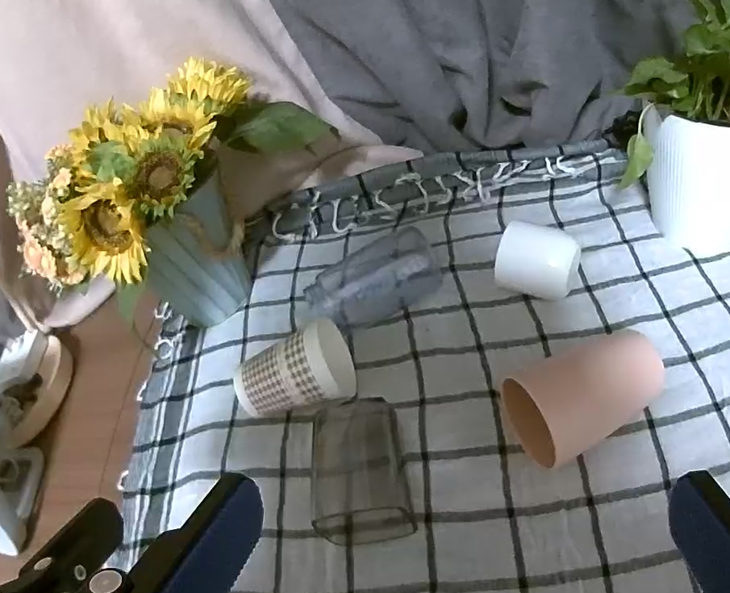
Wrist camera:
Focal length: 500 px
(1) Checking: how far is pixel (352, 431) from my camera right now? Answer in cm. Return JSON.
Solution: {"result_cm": 34.7}
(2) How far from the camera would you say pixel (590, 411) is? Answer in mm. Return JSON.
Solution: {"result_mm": 292}
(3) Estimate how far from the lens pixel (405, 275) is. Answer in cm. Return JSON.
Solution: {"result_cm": 47.0}
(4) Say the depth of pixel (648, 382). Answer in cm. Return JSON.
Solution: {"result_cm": 30.4}
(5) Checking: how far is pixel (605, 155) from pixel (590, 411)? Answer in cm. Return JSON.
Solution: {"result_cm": 39.2}
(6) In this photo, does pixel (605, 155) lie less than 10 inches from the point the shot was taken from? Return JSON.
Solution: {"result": false}
